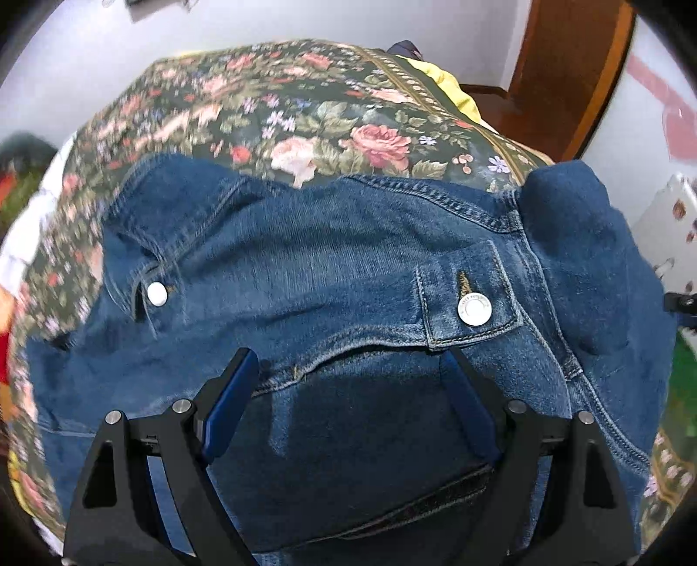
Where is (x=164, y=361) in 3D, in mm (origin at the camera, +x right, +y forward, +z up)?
(-132, 152, -57)

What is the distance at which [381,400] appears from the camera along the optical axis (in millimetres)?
111

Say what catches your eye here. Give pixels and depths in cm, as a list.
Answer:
- denim jacket (349,279): 15.1 cm
- floral bedspread (331,131): 20.4 cm

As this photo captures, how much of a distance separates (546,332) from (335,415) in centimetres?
11.2

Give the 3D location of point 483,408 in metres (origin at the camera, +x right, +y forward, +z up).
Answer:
(0.043, 0.071, -0.041)

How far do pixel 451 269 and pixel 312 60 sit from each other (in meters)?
0.398

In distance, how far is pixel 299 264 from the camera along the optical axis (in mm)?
160

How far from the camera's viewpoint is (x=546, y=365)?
0.098 metres

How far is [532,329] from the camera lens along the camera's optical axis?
4.27 inches

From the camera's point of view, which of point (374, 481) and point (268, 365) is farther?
point (268, 365)

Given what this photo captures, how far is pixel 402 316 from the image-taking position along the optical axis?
0.123m

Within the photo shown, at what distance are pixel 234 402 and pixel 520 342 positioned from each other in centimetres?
12.7

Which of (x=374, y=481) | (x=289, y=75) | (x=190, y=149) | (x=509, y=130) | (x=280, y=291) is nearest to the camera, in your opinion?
(x=374, y=481)

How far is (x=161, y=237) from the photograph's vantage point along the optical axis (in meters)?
0.165

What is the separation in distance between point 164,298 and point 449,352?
201 mm

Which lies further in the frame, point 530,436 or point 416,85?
point 416,85

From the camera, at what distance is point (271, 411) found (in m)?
0.117

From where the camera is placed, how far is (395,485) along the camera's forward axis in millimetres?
89
